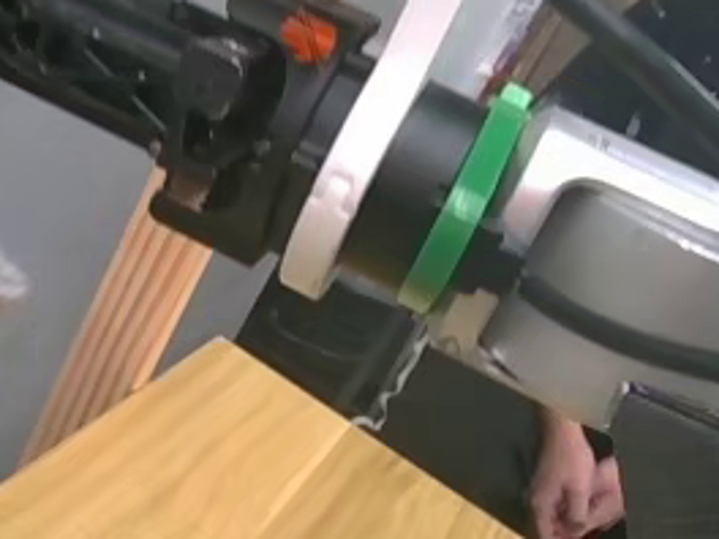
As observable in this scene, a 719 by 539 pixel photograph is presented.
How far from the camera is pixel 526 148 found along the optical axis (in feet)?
0.764

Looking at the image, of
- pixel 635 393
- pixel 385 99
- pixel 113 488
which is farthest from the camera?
pixel 113 488

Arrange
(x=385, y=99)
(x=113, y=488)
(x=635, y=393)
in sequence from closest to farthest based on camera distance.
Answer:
(x=635, y=393)
(x=385, y=99)
(x=113, y=488)

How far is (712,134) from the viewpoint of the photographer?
0.198m

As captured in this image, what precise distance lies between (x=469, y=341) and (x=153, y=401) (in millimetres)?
361

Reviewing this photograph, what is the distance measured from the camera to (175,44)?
0.216 meters

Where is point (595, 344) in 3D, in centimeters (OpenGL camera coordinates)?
(4.7, -1.6, -22.8)

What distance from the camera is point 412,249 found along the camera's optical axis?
0.232 m

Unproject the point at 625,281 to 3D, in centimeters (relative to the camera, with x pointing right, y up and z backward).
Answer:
(5.2, -0.3, -22.4)

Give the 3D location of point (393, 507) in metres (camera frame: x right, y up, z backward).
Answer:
(0.016, -0.124, -0.560)

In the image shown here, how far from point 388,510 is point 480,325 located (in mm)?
336

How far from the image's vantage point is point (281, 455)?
0.568 metres

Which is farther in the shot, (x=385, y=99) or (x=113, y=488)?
(x=113, y=488)

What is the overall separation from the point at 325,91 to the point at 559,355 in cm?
7.4

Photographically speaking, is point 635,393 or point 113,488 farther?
point 113,488

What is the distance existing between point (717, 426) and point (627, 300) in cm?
13.3

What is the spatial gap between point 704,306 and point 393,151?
0.068 meters

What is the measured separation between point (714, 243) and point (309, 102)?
0.280 feet

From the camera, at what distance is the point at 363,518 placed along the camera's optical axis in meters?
0.544

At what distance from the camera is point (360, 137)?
0.224 meters

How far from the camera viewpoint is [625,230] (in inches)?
8.74

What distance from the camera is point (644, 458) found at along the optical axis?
0.340ft

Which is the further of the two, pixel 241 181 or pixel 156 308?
pixel 156 308
